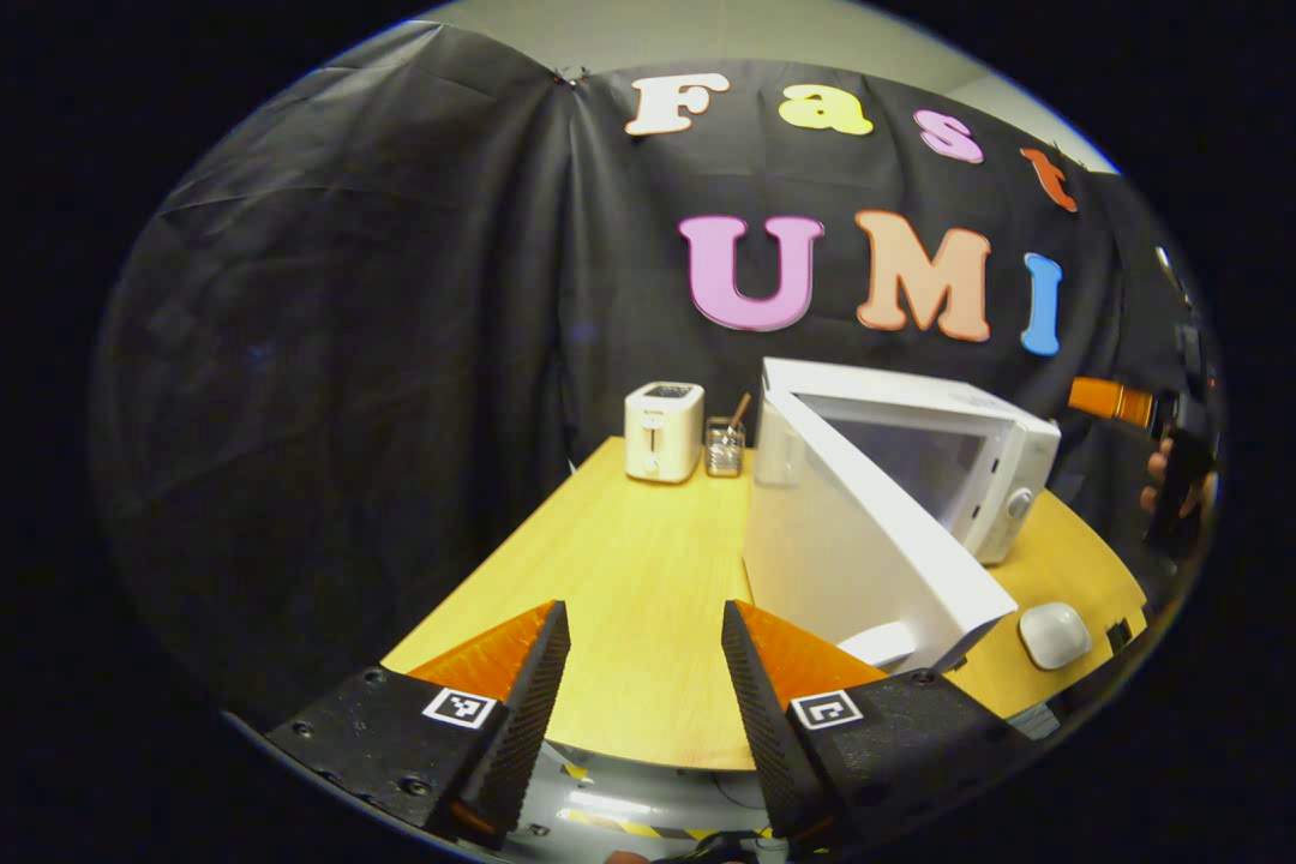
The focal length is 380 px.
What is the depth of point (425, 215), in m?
0.44
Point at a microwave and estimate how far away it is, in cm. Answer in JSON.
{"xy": [882, 550], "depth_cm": 15.3}
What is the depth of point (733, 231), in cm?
68.9
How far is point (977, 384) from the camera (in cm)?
62.8
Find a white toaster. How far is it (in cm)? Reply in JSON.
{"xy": [664, 406], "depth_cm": 60.8}
